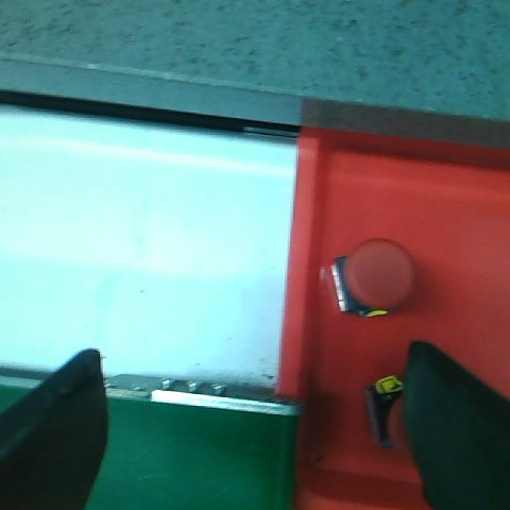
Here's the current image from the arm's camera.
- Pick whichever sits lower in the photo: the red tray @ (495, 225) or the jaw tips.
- The jaw tips.
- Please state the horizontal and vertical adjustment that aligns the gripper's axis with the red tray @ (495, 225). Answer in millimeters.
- 160 millimeters to the right, 43 millimeters down.
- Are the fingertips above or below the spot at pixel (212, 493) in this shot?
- Above.
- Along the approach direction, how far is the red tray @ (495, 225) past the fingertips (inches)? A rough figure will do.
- 10 inches.
